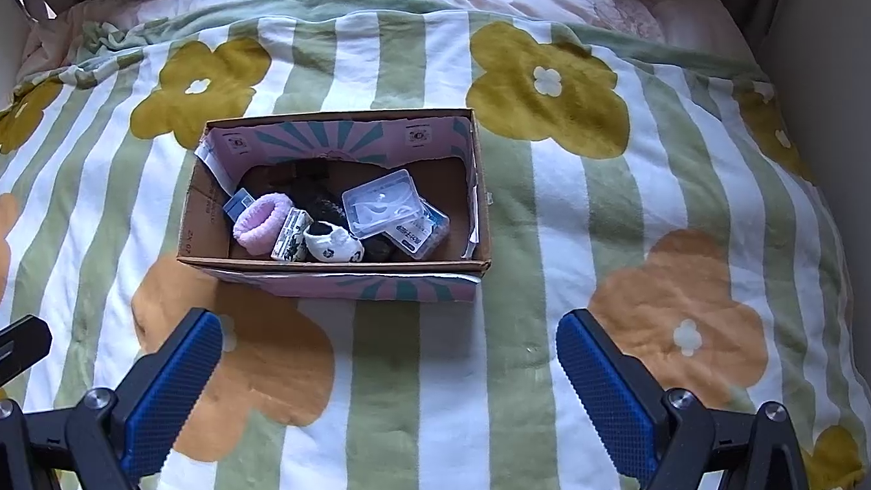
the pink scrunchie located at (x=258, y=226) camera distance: 0.391m
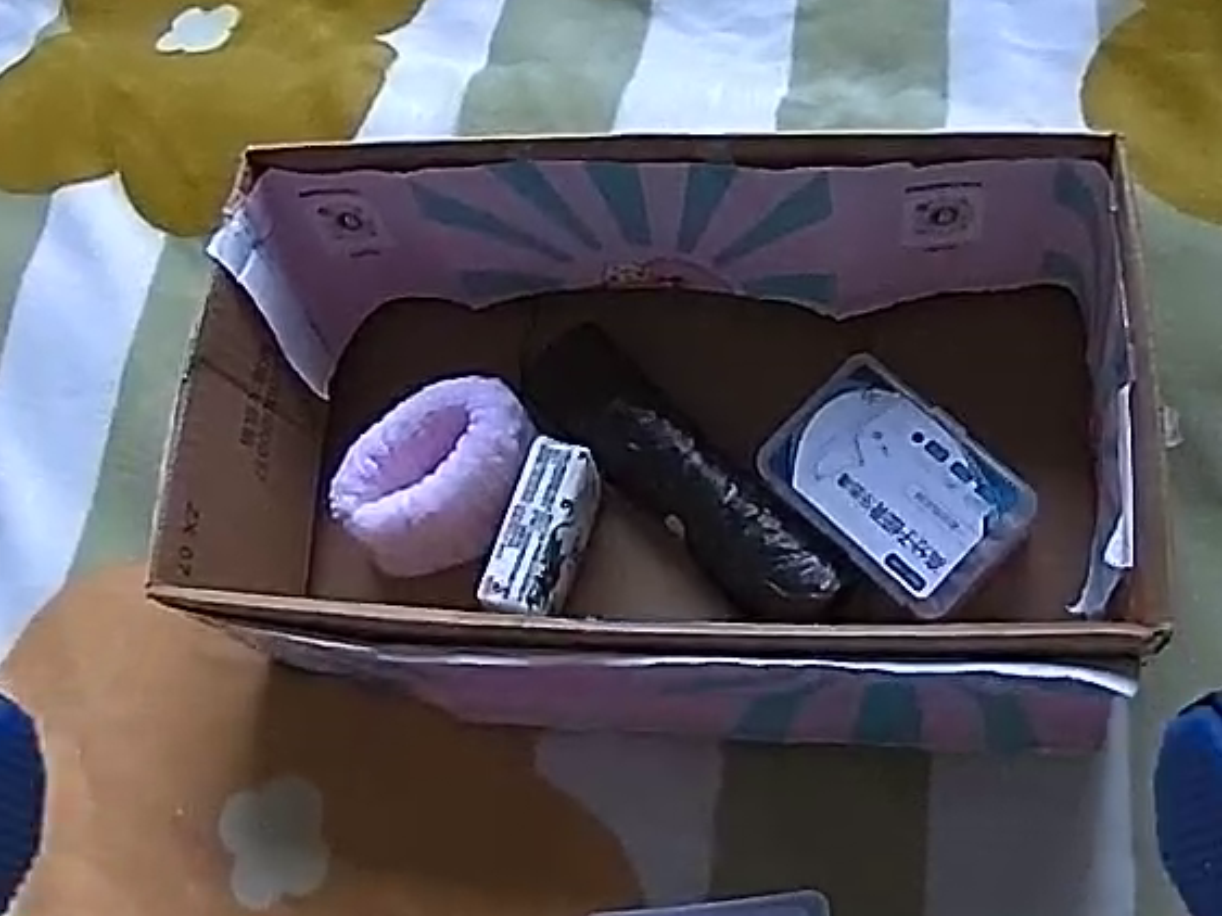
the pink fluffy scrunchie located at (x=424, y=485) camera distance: 0.413m
